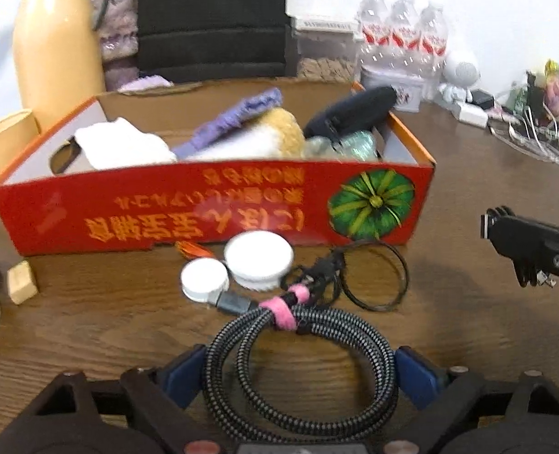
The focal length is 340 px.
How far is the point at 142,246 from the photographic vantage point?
233 millimetres

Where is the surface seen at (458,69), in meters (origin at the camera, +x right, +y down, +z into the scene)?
(0.349, -0.332, 0.565)

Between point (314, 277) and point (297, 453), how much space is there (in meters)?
0.154

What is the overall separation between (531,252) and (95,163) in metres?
0.305

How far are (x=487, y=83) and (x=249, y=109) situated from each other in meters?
0.689

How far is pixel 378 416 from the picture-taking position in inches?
4.62

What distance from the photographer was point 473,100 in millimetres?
610

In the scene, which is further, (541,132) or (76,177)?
(541,132)

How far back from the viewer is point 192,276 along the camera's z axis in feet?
0.673

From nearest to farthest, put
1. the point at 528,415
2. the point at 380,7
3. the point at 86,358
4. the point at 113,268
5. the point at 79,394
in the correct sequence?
1. the point at 528,415
2. the point at 79,394
3. the point at 86,358
4. the point at 113,268
5. the point at 380,7

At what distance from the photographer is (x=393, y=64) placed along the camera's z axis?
23.00 inches

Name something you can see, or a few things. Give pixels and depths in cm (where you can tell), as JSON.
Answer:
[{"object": "thin black cable", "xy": [375, 273]}, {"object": "red cardboard box", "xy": [220, 210], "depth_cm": 21.9}, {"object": "black pouch", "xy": [352, 112], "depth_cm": 25.3}, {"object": "coiled black braided cable", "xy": [302, 360]}]

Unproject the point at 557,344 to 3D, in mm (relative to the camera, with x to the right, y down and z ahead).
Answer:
(198, 78, 170)

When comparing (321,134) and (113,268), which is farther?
(321,134)

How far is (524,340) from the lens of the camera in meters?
0.176

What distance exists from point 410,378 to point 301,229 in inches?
5.24

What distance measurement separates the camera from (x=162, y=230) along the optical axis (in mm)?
226

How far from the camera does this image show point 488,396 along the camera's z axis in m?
0.073
